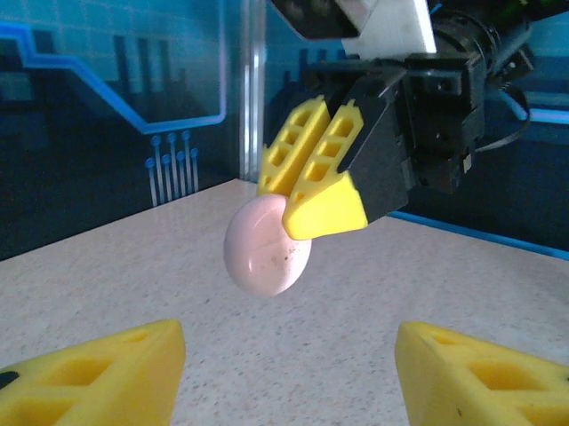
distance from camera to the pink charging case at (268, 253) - 15.6 centimeters
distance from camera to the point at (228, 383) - 29.9 centimeters
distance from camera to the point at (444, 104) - 15.9 centimeters
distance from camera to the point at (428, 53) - 16.0 centimeters
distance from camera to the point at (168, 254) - 50.2 centimeters
